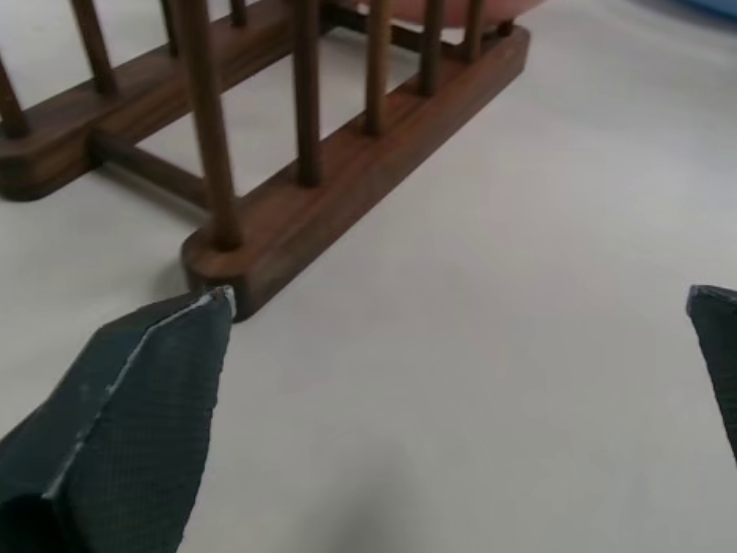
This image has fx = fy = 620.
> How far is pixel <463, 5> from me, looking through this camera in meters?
0.268 m
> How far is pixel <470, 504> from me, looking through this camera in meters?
0.147 m
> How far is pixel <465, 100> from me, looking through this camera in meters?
0.265 m
